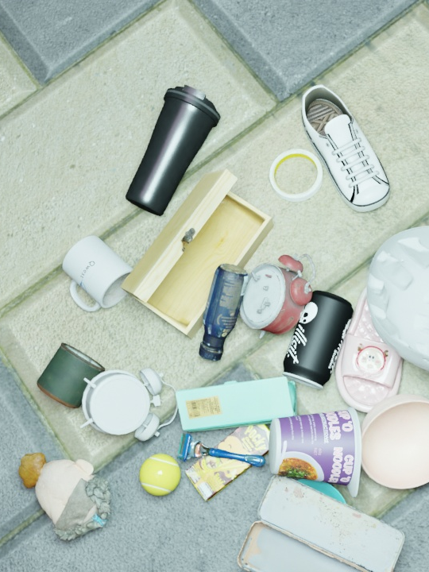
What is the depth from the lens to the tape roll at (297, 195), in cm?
128.8
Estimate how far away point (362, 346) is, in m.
1.152
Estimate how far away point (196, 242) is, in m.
1.153
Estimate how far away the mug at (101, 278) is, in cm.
126.0
